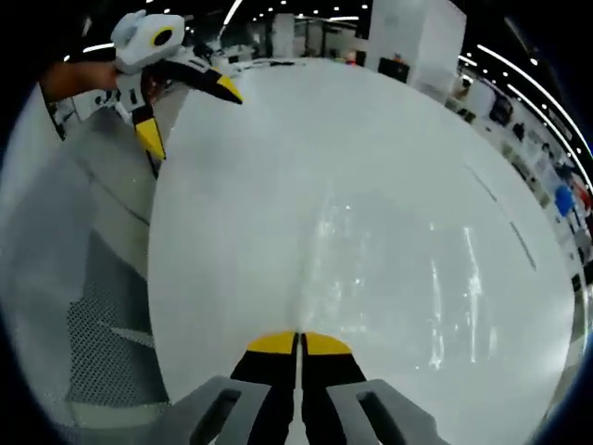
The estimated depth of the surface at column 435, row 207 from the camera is 21 centimeters.
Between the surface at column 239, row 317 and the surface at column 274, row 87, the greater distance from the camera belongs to the surface at column 274, row 87.
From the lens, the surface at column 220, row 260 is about 16 centimeters away.
